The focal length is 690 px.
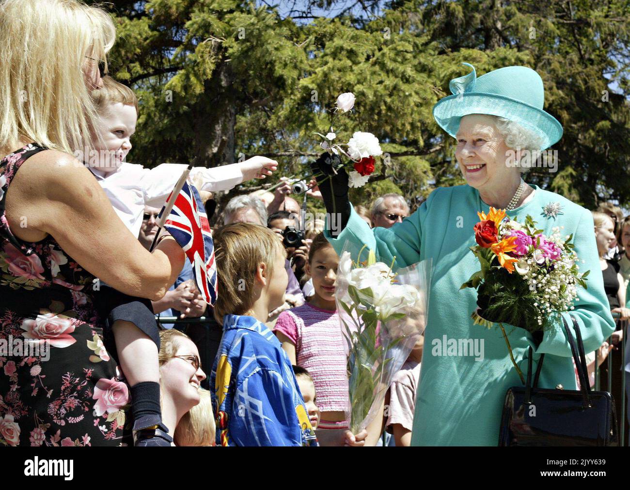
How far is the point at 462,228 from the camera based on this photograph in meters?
2.72

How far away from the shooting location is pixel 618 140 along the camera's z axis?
14.3m

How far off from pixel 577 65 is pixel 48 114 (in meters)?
14.5

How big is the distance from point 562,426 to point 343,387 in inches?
58.6

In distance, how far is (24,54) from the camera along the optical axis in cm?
176

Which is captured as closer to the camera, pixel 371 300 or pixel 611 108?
pixel 371 300

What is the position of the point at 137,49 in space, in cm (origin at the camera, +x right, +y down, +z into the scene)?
(-229, -253, 892)

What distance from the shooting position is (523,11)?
14.6m

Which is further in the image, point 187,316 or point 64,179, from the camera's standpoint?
point 187,316

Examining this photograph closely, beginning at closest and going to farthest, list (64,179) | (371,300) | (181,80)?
1. (64,179)
2. (371,300)
3. (181,80)

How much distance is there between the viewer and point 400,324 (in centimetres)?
228

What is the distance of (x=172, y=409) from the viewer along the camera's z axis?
9.79 ft

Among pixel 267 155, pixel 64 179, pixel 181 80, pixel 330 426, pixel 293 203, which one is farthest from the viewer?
pixel 267 155

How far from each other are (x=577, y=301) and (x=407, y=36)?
7536mm

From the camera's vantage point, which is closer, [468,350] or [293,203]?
[468,350]

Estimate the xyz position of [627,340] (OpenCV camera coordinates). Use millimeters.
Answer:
(2323, 712, 5145)

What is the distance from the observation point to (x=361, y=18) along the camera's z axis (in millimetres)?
12094

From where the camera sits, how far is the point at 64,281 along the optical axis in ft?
5.82

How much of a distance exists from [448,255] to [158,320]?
1961 mm

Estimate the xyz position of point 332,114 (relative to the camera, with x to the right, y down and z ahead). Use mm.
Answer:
(182, -1390, 7336)

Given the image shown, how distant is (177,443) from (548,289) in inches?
72.7

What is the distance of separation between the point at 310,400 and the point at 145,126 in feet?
21.7

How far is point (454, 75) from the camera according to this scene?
9445 millimetres
